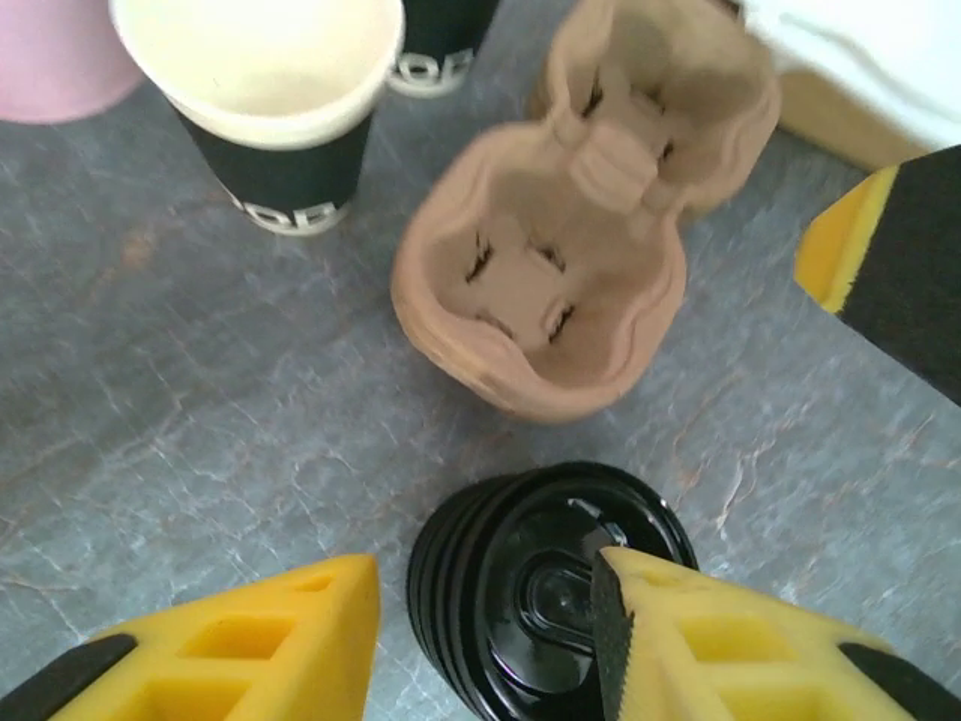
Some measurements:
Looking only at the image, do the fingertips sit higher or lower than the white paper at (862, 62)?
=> Lower.
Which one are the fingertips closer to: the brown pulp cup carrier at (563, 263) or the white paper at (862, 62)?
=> The brown pulp cup carrier.
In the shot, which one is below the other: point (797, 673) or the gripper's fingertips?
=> Point (797, 673).
